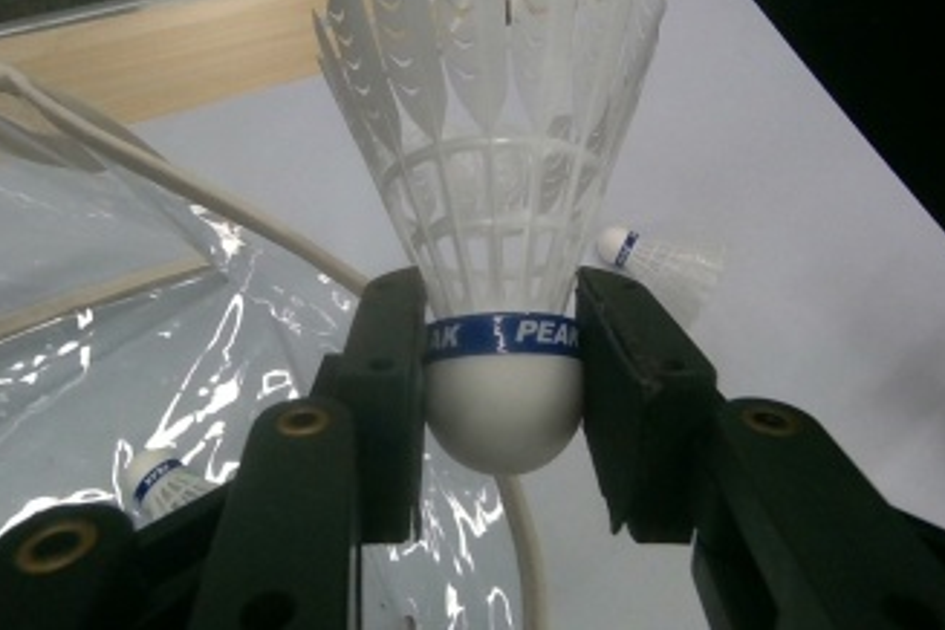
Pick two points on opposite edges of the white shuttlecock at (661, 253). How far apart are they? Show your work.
Physical size ≈ 6.5 cm
Edges: (632, 228), (709, 293)
Size in pixels = √((709 − 632)² + (293 − 228)²) = 101 px
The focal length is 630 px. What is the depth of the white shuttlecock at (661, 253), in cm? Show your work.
Distance = focal length × physical size / size in pixels = 630 × 6.5 / 101 = 40.5 cm
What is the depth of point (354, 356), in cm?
8.0
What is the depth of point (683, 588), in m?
0.361
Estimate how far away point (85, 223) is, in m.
0.351
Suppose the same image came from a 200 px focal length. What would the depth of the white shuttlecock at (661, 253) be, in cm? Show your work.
Distance = focal length × physical size / size in pixels = 200 × 6.5 / 101 = 12.9 cm
